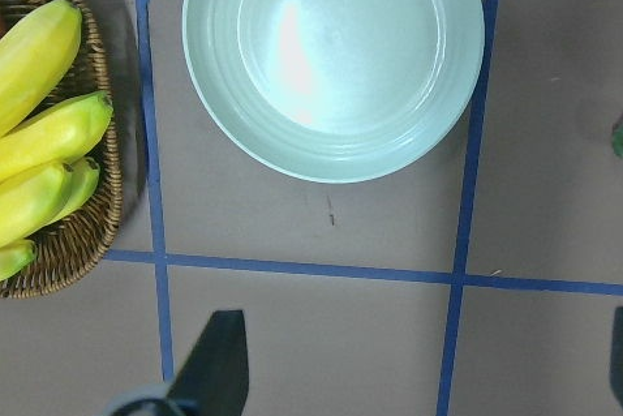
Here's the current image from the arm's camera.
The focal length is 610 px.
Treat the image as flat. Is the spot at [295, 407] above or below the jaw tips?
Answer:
Below.
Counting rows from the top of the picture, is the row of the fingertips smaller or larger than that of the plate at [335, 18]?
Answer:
Larger.
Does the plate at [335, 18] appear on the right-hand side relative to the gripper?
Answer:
No.
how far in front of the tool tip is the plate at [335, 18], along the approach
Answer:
About 27.3 cm.
